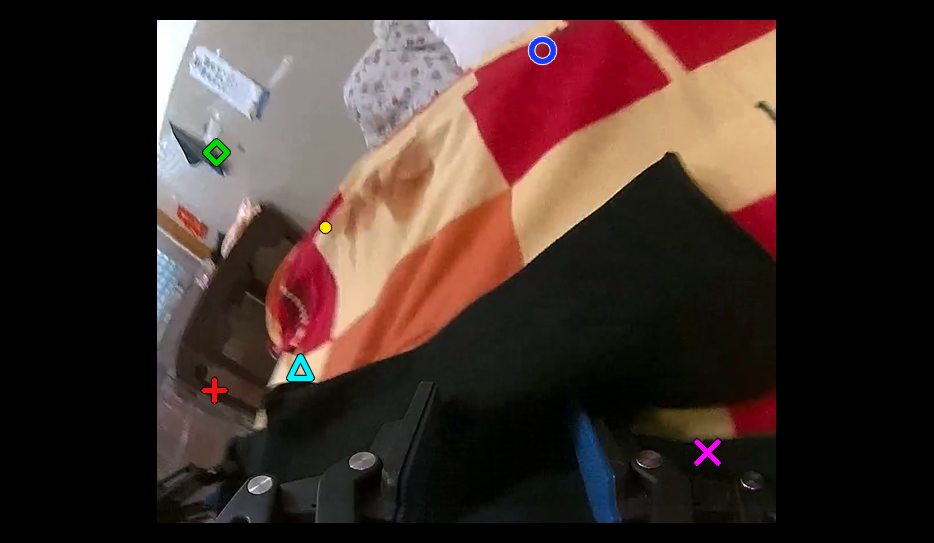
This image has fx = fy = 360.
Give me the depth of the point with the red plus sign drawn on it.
1673 millimeters.

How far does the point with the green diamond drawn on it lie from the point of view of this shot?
1463 millimeters.

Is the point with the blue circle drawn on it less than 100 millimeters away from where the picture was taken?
No.

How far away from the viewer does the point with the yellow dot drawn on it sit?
399 millimeters.

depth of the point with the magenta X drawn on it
73 millimeters.

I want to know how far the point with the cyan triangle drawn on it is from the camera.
387 millimeters.

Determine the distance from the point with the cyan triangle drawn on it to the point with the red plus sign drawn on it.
1943 millimeters.

